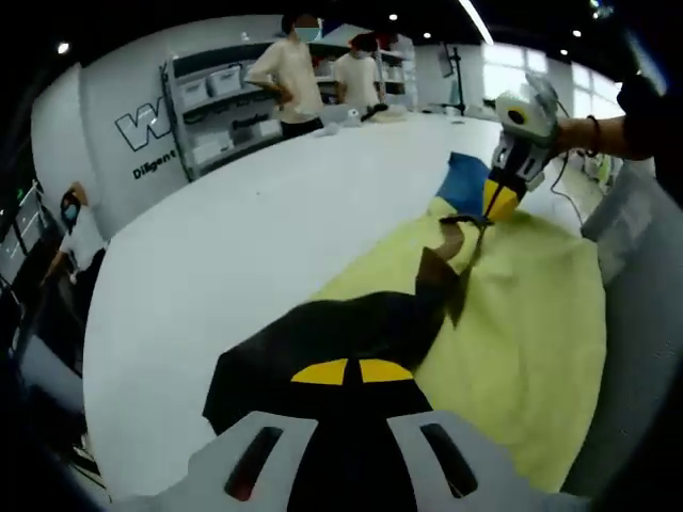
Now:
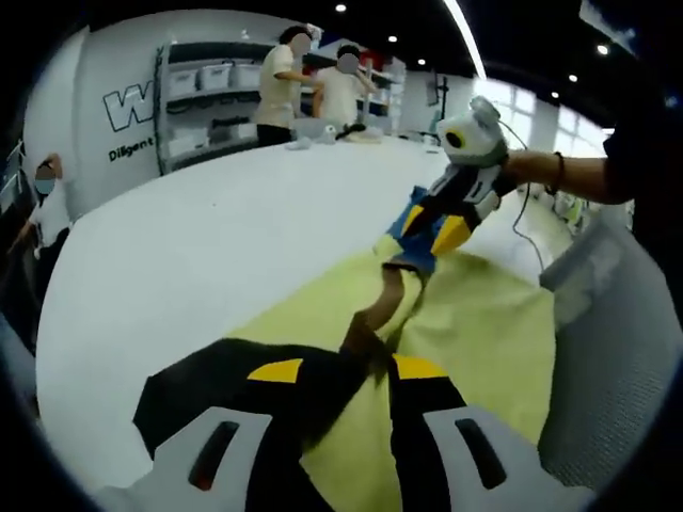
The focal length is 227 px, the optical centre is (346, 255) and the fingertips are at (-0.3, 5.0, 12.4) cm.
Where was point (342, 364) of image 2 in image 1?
[420, 304]
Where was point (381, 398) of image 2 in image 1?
[461, 337]
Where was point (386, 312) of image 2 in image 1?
[452, 251]
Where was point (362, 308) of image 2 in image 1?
[429, 247]
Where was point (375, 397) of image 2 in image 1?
[455, 337]
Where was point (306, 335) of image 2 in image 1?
[383, 284]
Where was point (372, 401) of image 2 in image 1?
[454, 341]
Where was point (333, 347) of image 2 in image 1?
[409, 290]
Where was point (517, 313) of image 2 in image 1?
[566, 261]
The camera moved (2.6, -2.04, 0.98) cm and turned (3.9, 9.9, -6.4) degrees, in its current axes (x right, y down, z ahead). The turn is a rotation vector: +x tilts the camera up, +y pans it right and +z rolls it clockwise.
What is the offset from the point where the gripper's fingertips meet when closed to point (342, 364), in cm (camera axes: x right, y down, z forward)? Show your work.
Same point in image 1: (420, 304)
Lens distortion: too large to triangulate
Depth by eye: about 14.1 cm
Right of the camera: about -0.3 cm
Down from the camera: about 7.4 cm
Offset = (right, down, depth) - fingertips = (-0.3, 7.4, 14.1) - (-0.3, 5.0, 12.4) = (0.0, 2.4, 1.7) cm
Between the fingers? no
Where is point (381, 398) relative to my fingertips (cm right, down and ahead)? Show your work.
Same point in image 1: (461, 337)
Lens distortion: too large to triangulate
Depth by eye: about 13.7 cm
Right of the camera: about 2.5 cm
Down from the camera: about 10.2 cm
Offset = (right, down, depth) - fingertips = (2.5, 10.2, 13.7) - (-0.3, 5.0, 12.4) = (2.8, 5.2, 1.3) cm
Between the fingers? no
